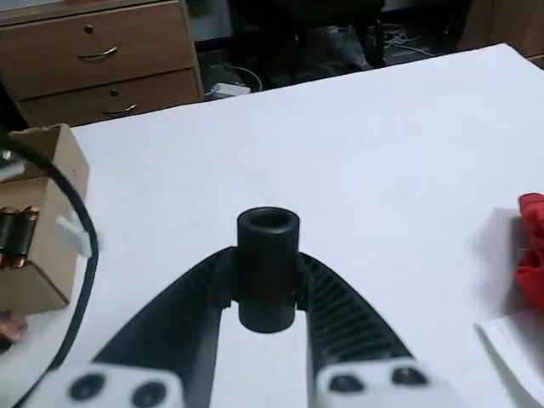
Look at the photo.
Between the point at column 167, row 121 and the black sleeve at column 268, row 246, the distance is 32 centimetres.
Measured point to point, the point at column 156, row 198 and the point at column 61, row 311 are 11 centimetres apart.
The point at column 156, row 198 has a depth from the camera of 33 centimetres.
